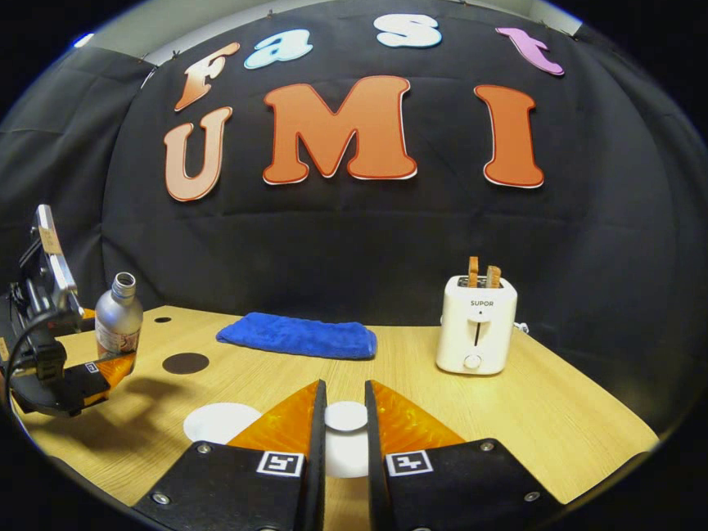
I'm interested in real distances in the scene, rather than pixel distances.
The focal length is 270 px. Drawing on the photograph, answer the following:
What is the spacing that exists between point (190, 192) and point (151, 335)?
42.7 centimetres

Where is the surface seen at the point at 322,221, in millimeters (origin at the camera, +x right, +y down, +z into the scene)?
(-64, -105, 532)

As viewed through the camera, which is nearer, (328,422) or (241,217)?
(328,422)

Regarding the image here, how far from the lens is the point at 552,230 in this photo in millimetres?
428

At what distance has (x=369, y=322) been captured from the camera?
579 millimetres

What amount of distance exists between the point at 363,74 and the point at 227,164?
0.409m

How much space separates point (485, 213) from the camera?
1.508 feet

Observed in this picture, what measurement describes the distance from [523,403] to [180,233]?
0.846 meters

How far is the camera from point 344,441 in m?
0.093

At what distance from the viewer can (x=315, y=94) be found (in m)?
0.464

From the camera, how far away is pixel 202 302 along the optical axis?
2.119 ft

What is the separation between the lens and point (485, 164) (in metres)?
0.429

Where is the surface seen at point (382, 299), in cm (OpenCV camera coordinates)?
(6.3, 8.2, 55.7)

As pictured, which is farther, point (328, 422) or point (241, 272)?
point (241, 272)

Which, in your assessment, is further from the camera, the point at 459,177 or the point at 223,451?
the point at 459,177

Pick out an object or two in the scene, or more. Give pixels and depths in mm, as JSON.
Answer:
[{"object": "toaster", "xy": [476, 324], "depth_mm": 315}]

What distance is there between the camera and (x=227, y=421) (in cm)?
17.7

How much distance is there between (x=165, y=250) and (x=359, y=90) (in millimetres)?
709
